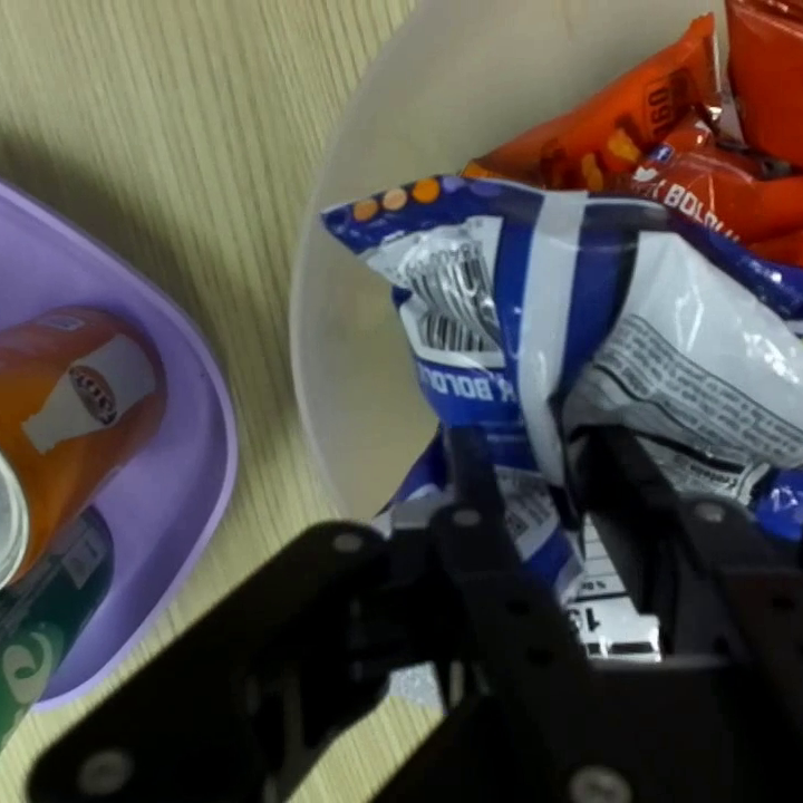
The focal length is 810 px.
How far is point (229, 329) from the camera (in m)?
0.28
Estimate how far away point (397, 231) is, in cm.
15.2
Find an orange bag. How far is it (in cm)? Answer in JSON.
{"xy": [584, 146], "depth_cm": 19.5}
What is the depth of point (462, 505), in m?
0.13
